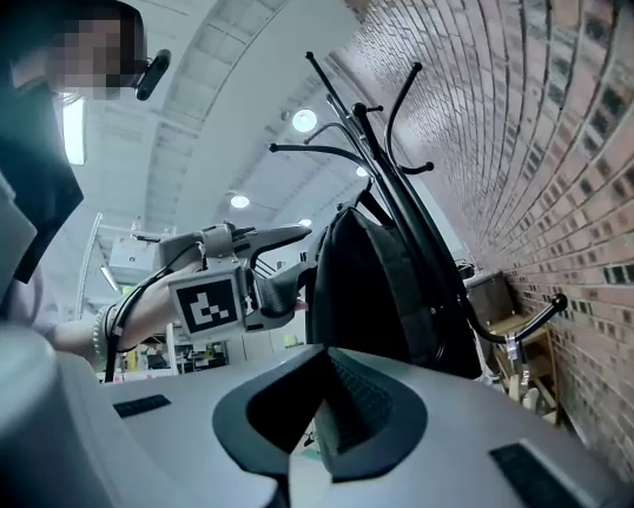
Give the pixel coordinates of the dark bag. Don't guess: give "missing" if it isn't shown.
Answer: [369, 272]
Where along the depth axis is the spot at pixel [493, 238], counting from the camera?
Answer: Roughly 1121 mm
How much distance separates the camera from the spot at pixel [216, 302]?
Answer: Roughly 124 mm
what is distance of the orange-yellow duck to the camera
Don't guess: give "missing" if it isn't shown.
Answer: missing
